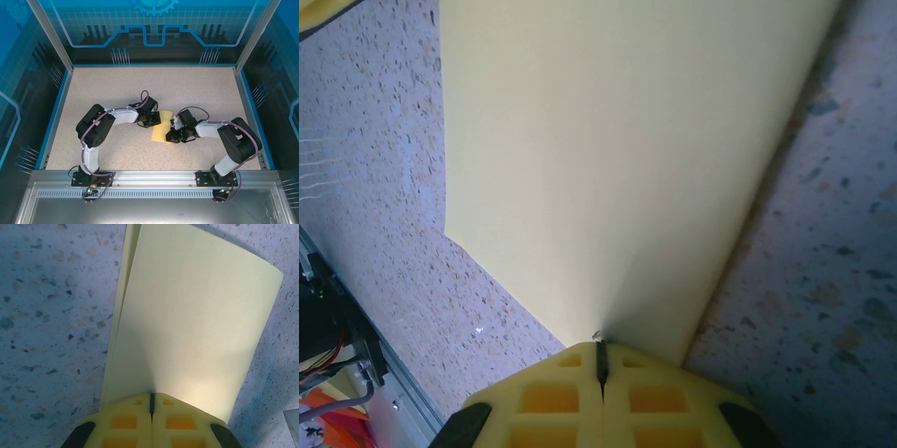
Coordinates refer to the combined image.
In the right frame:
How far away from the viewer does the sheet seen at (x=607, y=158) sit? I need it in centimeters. 7
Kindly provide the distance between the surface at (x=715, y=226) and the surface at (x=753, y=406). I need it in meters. 0.03
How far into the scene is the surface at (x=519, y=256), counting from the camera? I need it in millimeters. 109
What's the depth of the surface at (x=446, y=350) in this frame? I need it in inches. 8
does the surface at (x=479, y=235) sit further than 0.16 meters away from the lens No
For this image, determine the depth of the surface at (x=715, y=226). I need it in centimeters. 6
